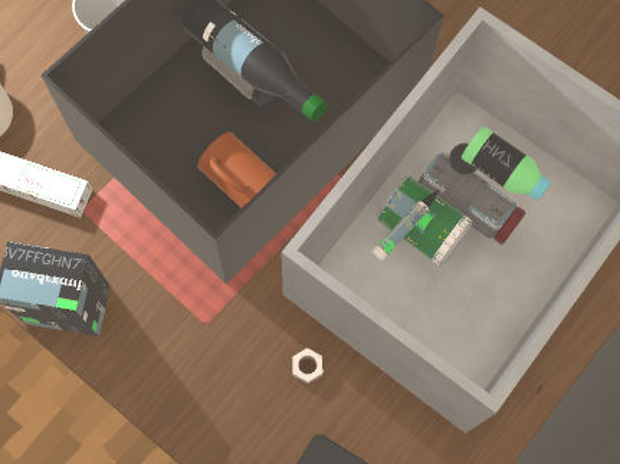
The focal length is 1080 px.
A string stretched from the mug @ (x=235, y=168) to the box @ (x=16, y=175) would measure 0.3 m.
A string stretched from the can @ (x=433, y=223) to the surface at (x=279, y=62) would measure 0.3 m.
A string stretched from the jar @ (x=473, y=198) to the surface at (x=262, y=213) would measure 0.3 m.
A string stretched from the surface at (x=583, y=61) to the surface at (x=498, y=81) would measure 0.2 m.
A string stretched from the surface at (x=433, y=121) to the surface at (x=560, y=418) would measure 0.5 m.
